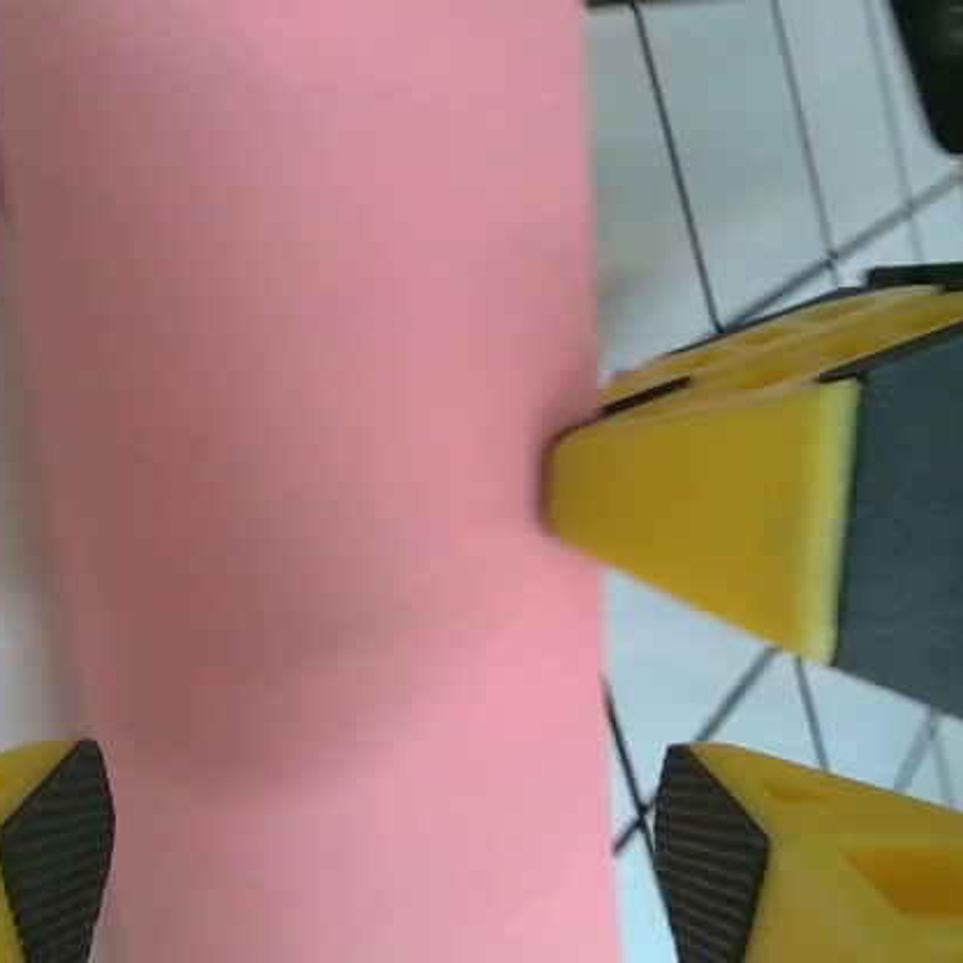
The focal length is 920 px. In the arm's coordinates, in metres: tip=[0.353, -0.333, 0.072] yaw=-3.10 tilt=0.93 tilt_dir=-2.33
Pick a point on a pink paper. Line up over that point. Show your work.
Pink paper: pixel (290, 119)
Where the gripper would land: (181, 734)
Offset right in the image ≈ -0.003 m
Offset up in the image ≈ 0.076 m
Image right, in the arm's axes = (cos(yaw), sin(yaw)) = (cos(-3.10), sin(-3.10)) = (-0.999, -0.042)
Image up, in the arm's axes = (-sin(yaw), cos(yaw)) = (0.042, -0.999)
Move = offset right × image right + offset up × image up = -0.003 × (-0.999, -0.042) + 0.076 × (0.042, -0.999) = (0.006, -0.076) m
Target = tip + move = (0.353, -0.333) + (0.006, -0.076) = (0.359, -0.409) m
Length of the move = √(0.006² + (-0.076)²) = 0.076 m
Lined up before moving (within 0.02 m)? 0.076 ≥ 0.02, so no
